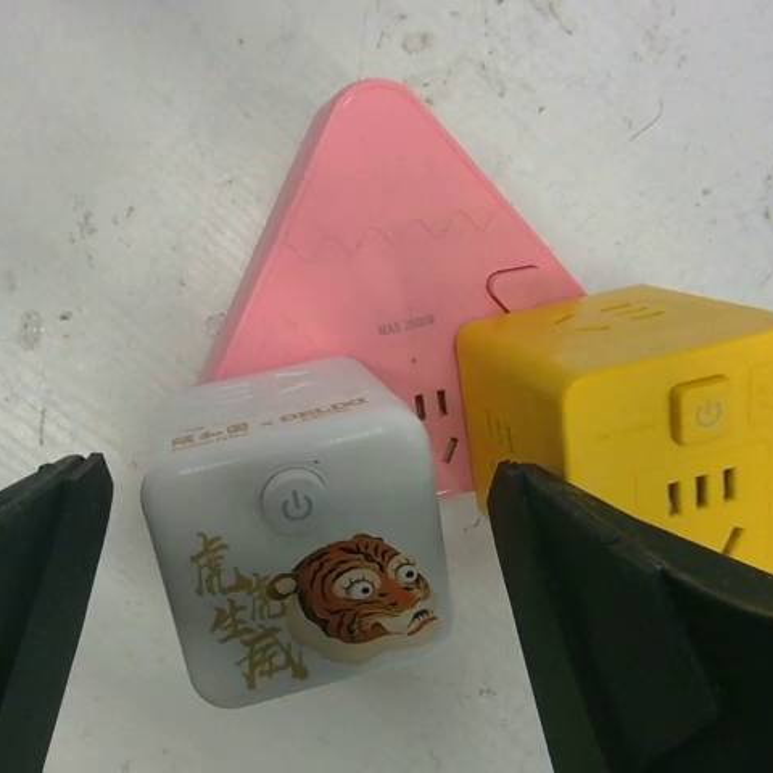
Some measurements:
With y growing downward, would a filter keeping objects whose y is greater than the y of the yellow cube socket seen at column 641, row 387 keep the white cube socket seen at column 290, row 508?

yes

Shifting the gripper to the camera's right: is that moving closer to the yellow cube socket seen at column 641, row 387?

yes

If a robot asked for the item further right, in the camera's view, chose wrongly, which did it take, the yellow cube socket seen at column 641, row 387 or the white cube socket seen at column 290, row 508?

the white cube socket

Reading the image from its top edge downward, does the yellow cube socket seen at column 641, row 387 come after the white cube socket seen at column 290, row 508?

no

